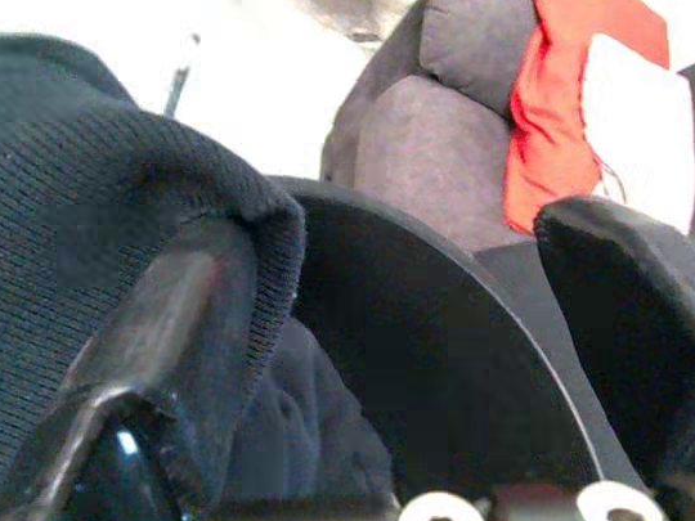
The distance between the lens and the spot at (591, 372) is 82 mm.
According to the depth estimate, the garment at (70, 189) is 87 mm from the camera.
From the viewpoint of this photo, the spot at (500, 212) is 754 mm away.
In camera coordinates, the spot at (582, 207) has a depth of 86 mm.
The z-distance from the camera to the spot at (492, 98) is 830 mm.
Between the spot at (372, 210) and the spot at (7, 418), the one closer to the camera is the spot at (7, 418).
